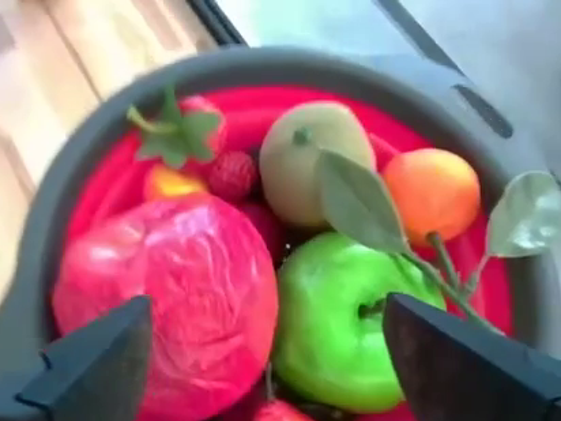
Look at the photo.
Would denying that the small round orange fruit at (432, 179) is to the right of the kiwi be a mistake?
[1] no
[2] yes
2
With 12 o'clock as straight ahead, which is closer to the direction of the bowl at (420, 108) for a viewer in front of the camera looking back at it: 9 o'clock or 3 o'clock?
[1] 3 o'clock
[2] 9 o'clock
2
In the camera image, which one lacks the other on its left side: the small round orange fruit at (432, 179) or the kiwi?
[1] the kiwi
[2] the small round orange fruit
1
